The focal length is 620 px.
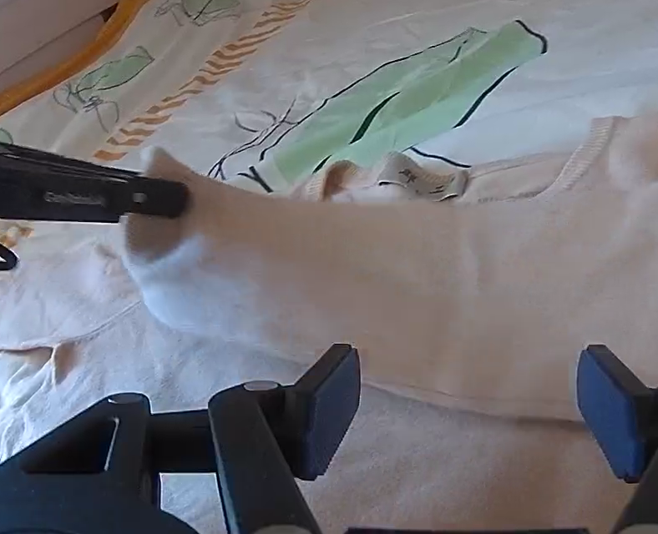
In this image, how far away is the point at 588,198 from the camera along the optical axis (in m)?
0.232

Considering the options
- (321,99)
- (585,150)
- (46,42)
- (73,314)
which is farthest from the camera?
(46,42)

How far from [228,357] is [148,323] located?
0.295 ft

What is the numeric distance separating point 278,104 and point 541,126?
1.174 feet

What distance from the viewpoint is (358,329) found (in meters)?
0.237

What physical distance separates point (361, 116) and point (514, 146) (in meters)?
0.164

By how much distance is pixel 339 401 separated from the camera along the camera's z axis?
12.0cm

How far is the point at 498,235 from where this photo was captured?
0.240 m

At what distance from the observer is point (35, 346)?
16.11 inches

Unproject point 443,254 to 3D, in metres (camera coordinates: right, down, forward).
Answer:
(0.045, -0.005, 0.243)

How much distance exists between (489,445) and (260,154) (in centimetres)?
39.9

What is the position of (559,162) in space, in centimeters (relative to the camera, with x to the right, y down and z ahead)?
(11.3, -5.2, 29.0)

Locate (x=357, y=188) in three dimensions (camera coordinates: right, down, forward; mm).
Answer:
(17, -48, 380)

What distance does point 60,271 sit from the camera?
493 mm

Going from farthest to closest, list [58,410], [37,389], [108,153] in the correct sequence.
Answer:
1. [108,153]
2. [37,389]
3. [58,410]

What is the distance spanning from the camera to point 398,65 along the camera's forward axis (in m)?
0.574

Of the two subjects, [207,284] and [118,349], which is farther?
[118,349]

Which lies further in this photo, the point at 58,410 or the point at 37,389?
the point at 37,389

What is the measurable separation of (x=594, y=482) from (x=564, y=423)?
2.4 centimetres

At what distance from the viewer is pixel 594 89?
33.8 centimetres

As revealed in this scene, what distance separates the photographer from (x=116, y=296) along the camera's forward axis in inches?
15.80

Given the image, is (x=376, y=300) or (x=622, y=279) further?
(x=376, y=300)
